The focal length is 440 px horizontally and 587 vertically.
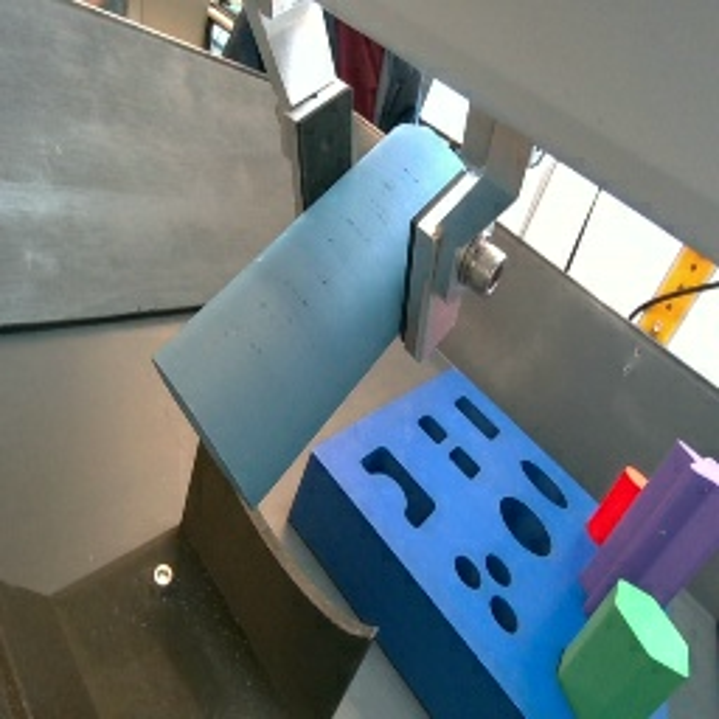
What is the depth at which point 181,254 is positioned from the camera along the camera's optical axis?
41.1cm

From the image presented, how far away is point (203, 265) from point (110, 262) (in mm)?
88

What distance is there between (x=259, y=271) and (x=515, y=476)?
1.032 feet

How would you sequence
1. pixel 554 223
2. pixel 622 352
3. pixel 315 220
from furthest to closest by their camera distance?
pixel 554 223 → pixel 622 352 → pixel 315 220

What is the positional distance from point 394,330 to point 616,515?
0.307 m

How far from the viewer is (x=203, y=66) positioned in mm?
463

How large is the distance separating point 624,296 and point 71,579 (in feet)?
6.413

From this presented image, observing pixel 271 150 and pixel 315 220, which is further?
pixel 271 150

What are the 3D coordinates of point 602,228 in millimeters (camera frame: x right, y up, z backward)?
(1021, 398, -1769)

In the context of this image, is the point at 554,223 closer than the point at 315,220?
No

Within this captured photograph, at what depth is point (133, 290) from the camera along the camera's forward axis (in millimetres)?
372

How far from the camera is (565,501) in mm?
379

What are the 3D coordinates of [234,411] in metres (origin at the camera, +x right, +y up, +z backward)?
(-0.027, -0.009, -0.101)

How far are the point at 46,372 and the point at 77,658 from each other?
0.542ft

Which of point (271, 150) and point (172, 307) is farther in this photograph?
point (271, 150)

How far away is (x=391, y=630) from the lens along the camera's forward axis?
0.860 feet

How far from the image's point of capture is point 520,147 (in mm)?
92

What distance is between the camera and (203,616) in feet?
0.751

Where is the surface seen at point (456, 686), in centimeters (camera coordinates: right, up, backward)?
(5.8, -13.5, -23.9)

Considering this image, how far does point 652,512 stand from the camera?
266 mm

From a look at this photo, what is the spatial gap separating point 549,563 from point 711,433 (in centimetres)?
28.5

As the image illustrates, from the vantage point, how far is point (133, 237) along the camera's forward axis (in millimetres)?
378

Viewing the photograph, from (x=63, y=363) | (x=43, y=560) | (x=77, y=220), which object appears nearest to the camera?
(x=43, y=560)
